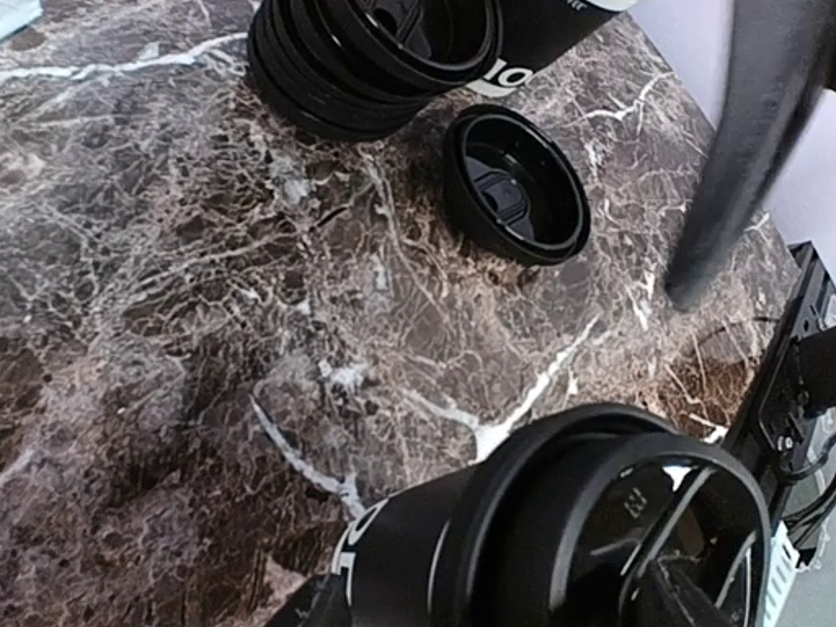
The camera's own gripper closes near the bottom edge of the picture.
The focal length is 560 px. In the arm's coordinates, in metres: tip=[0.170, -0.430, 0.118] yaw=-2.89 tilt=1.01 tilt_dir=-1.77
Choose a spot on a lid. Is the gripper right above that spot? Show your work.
Lid: at (515, 195)
Where the gripper would land: (494, 599)
Gap right in the picture ~ 0.082 m
Gap up in the picture ~ 0.180 m
Picture right, in the arm's axes = (cos(yaw), sin(yaw)) = (cos(-2.89), sin(-2.89)) = (-0.969, -0.249)
Picture up, in the arm's axes = (-sin(yaw), cos(yaw)) = (0.249, -0.969)
Move = gap right * picture right + gap up * picture up = 0.082 * (-0.969, -0.249) + 0.180 * (0.249, -0.969) = (-0.035, -0.195) m
Target = tip + move = (0.170, -0.430) + (-0.035, -0.195) = (0.135, -0.625) m
Distance to move = sqrt((-0.035)**2 + (-0.195)**2) = 0.198 m
Lined up (within 0.02 m)? 0.198 >= 0.02, so no
